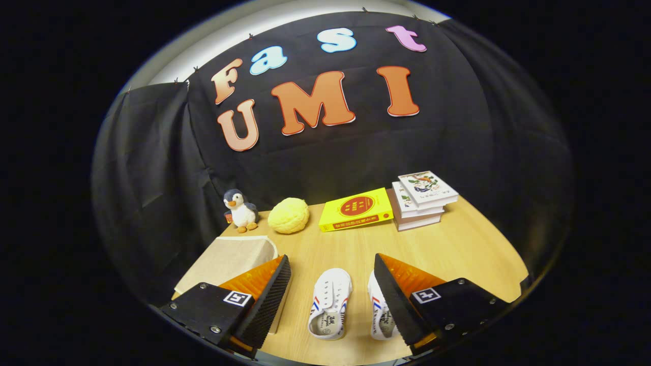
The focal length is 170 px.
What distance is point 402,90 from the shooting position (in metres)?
0.615

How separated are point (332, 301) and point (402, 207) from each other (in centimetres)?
38.5

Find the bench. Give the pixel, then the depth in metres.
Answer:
(457,249), 0.338 metres

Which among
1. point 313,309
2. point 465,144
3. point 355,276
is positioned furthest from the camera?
point 465,144

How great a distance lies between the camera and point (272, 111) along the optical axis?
2.493 feet

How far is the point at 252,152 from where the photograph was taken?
0.893m

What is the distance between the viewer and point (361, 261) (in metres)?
0.414

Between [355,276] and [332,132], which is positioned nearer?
[355,276]

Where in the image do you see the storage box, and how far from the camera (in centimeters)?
(232,256), 29.9 centimeters

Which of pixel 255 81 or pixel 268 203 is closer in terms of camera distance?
pixel 255 81

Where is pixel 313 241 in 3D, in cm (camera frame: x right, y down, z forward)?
(-6.1, 20.4, 55.2)

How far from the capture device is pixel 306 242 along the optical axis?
54.7cm

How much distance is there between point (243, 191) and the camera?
1.040 meters

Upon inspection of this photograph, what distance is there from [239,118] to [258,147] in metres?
0.255

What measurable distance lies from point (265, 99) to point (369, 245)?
93.0 cm

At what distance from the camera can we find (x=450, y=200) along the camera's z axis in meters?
0.442

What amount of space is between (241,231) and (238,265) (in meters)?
0.486

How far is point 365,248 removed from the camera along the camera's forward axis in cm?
46.2

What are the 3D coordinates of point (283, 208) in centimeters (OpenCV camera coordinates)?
(-18.2, 8.1, 60.7)
